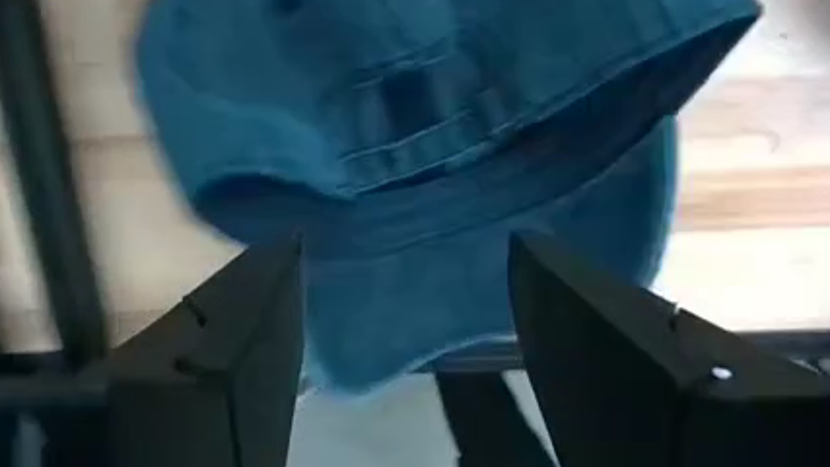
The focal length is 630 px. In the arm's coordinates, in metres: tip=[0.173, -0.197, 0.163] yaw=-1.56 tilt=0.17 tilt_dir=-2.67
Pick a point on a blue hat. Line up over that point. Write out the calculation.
Blue hat: pixel (449, 12)
Going straight down, the gripper lands at: (355, 3)
Gap right in the picture ≈ 0.037 m
Gap up in the picture ≈ -0.002 m
Picture right, in the arm's axes = (cos(yaw), sin(yaw)) = (cos(-1.56), sin(-1.56)) = (0.011, -1.000)
Picture up, in the arm's axes = (-sin(yaw), cos(yaw)) = (1.000, 0.011)
Move = gap right * picture right + gap up * picture up = 0.037 * (0.011, -1.000) + (-0.002) * (1.000, 0.011) = (-0.002, -0.037) m
New position = tip + move = (0.173, -0.197) + (-0.002, -0.037) = (0.171, -0.234) m
Length of the move = sqrt((-0.002)^2 + (-0.037)^2) = 0.037 m
Lined up before moving (within 0.02 m)? 0.037 >= 0.02, so no
